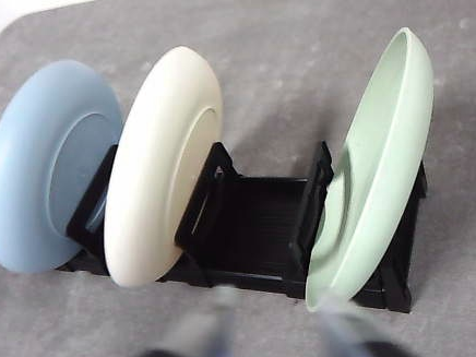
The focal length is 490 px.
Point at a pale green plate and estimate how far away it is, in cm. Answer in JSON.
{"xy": [369, 190], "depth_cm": 25.7}
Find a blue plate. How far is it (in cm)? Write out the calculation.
Pixel: (61, 122)
Edges: (10, 270), (81, 65)
Apparent size = √((81 - 10)² + (270 - 65)²) = 217 px
True size ≈ 18.6 cm
Distance from the camera = focal length × true size / apparent size = 490 × 18.6 / 217 = 42.0 cm
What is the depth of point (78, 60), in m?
0.782
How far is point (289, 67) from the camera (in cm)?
59.3
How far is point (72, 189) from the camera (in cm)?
44.3
